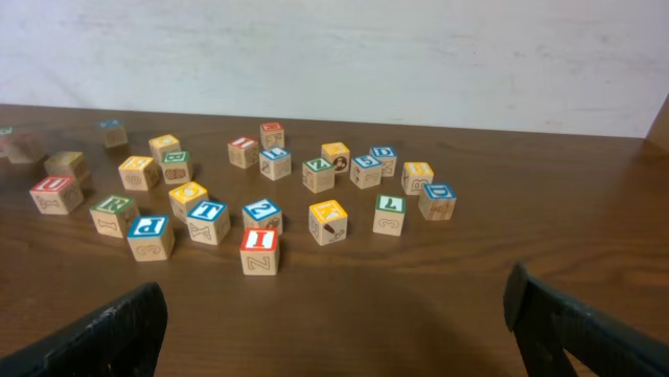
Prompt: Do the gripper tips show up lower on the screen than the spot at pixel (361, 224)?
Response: Yes.

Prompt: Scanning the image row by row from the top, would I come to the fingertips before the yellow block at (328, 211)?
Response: No.

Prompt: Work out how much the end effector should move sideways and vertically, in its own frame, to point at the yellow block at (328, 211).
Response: Left: 4 millimeters, down: 90 millimeters.

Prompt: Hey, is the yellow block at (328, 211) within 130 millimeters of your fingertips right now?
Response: No.

